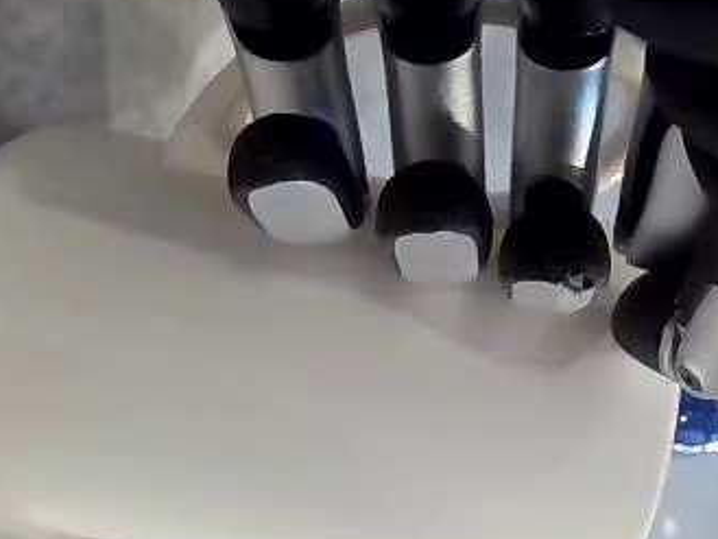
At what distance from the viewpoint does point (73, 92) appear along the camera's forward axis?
0.206 m

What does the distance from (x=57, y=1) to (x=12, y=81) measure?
2.6 cm

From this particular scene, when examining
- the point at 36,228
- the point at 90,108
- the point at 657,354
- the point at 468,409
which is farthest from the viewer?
the point at 90,108

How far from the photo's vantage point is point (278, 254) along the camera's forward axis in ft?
0.472

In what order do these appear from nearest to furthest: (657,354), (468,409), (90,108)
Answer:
(657,354) < (468,409) < (90,108)

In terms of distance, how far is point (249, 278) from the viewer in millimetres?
145

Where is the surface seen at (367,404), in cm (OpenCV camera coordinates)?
(0.2, 2.8, 13.7)

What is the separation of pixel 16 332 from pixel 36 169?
0.117 feet

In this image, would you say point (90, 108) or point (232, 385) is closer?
point (232, 385)

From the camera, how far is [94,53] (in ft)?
0.697

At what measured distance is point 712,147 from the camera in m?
0.065

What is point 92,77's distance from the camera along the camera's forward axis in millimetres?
213

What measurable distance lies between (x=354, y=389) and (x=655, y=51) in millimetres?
91

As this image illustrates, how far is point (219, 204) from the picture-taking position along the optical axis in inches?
6.13

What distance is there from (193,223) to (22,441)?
5.8 cm

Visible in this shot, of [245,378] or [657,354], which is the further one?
[245,378]

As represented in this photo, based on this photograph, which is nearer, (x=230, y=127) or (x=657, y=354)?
(x=657, y=354)

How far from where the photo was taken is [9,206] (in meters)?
0.159

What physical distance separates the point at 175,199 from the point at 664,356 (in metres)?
0.107

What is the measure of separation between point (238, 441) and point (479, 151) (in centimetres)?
7.6

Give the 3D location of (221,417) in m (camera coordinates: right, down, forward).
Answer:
(-0.028, 0.031, 0.143)

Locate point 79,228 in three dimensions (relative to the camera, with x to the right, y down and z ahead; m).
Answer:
(-0.056, -0.007, 0.155)

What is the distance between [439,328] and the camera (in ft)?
0.423
